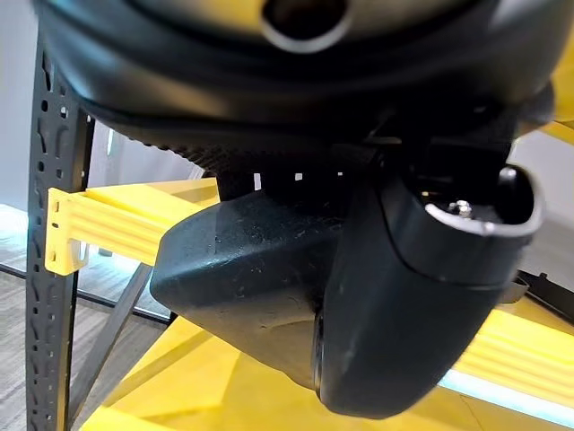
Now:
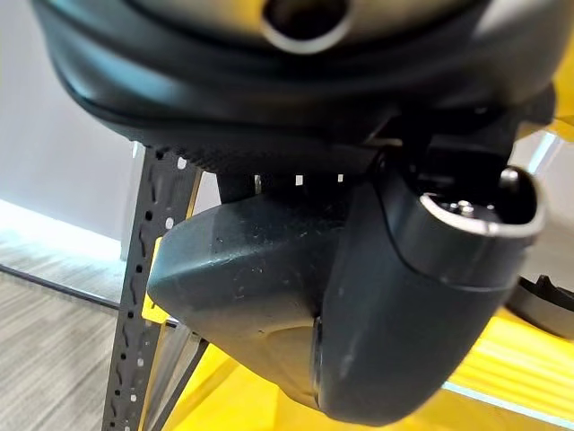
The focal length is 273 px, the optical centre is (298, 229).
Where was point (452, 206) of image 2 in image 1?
on the gripper
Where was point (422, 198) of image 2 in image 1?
moved
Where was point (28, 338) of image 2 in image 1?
out of view
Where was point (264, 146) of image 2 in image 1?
on the gripper
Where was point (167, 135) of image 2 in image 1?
on the gripper
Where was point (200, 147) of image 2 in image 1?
on the gripper
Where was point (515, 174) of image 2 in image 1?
on the gripper
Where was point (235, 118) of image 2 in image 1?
on the gripper
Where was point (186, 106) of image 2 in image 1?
on the gripper
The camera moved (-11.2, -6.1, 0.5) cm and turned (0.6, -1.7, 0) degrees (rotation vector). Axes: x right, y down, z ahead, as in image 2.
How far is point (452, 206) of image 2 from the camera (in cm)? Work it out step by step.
Same point in image 1: it moves with the camera, so can't triangulate
Depth ≈ 5.5 cm
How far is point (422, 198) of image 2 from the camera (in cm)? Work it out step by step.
Same point in image 1: it moved, so can't triangulate
Depth ≈ 5.5 cm
